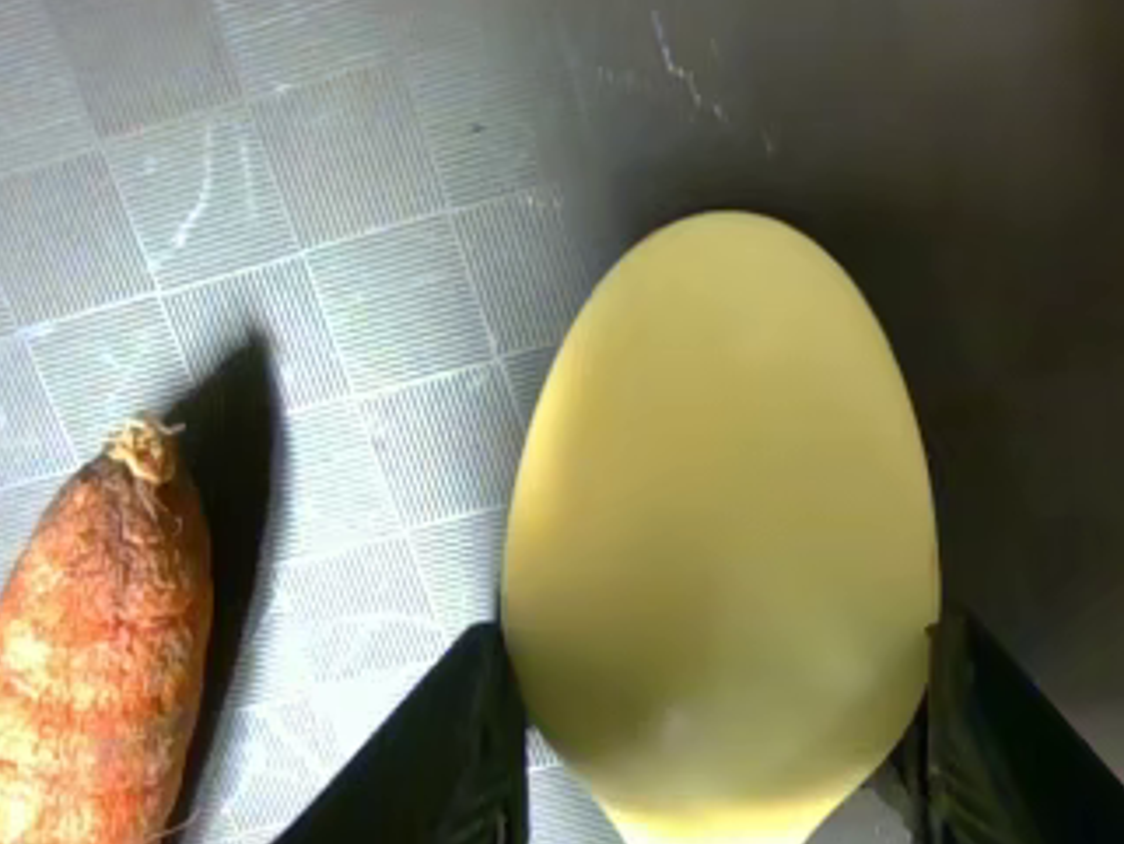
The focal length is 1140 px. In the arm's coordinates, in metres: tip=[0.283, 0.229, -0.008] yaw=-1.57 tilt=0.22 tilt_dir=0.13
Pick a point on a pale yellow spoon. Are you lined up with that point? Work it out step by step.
Pale yellow spoon: at (719, 516)
Where the gripper would land: (691, 716)
Gap right in the image ≈ 0.002 m
Gap up in the image ≈ 0.021 m
Image right, in the arm's axes = (cos(yaw), sin(yaw)) = (cos(-1.57), sin(-1.57)) = (0.001, -1.000)
Image up, in the arm's axes = (-sin(yaw), cos(yaw)) = (1.000, 0.001)
Move = gap right * image right + gap up * image up = 0.002 * (0.001, -1.000) + 0.021 * (1.000, 0.001) = (0.021, -0.002) m
Target = tip + move = (0.283, 0.229) + (0.021, -0.002) = (0.304, 0.227) m
Length of the move = sqrt(0.021^2 + (-0.002)^2) = 0.021 m
Lined up (within 0.02 m)? 0.021 >= 0.02, so no
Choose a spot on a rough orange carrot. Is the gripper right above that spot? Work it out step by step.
Rough orange carrot: at (57, 702)
Where the gripper would land: (691, 716)
Gap right in the image ≈ -0.045 m
Gap up in the image ≈ 0.009 m
Image right, in the arm's axes = (cos(yaw), sin(yaw)) = (cos(-1.57), sin(-1.57)) = (0.001, -1.000)
Image up, in the arm's axes = (-sin(yaw), cos(yaw)) = (1.000, 0.001)
Move = gap right * image right + gap up * image up = -0.045 * (0.001, -1.000) + 0.009 * (1.000, 0.001) = (0.009, 0.045) m
Target = tip + move = (0.283, 0.229) + (0.009, 0.045) = (0.292, 0.274) m
Length of the move = sqrt(0.009^2 + 0.045^2) = 0.046 m
Lined up (within 0.02 m)? 0.046 >= 0.02, so no
